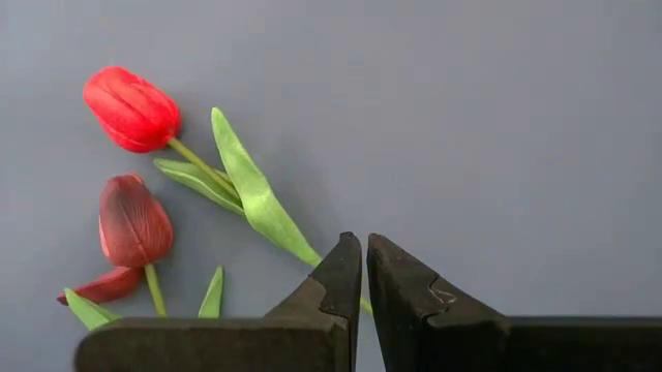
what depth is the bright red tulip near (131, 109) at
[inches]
6.3 inches
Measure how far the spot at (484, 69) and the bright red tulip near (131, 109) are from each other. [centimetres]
19.7 centimetres
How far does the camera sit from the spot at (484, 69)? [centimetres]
20.2 centimetres
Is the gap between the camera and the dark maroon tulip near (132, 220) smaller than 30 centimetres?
yes
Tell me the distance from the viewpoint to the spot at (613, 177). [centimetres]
20.1 centimetres
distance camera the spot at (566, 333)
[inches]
1.4 inches
